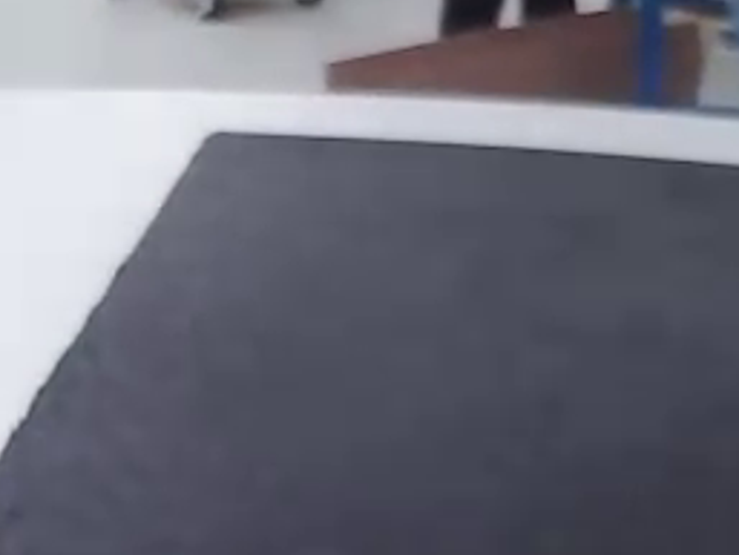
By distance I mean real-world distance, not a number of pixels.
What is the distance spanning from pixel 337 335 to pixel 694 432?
0.166 m

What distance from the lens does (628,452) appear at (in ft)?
1.900

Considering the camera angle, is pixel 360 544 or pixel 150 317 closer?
pixel 360 544

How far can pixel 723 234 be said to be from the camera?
817 mm

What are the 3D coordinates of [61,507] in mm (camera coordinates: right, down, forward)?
(-107, 79, 539)

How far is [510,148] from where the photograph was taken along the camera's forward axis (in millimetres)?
956

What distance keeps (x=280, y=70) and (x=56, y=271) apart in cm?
334.5

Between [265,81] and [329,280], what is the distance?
3.283m

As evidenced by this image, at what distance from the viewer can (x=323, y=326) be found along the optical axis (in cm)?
69.1

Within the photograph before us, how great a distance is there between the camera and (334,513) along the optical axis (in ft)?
1.767

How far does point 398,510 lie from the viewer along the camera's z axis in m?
0.539

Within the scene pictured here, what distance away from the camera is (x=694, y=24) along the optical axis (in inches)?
129.48

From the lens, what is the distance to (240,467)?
1.864ft

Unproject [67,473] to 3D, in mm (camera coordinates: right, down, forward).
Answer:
(-109, 69, 563)

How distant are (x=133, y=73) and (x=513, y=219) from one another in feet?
11.037

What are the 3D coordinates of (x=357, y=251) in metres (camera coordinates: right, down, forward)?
(-0.006, -0.013, 0.782)

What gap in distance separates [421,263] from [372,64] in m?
2.180

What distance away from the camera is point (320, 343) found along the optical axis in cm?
67.3

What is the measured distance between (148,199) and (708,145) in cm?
35.7
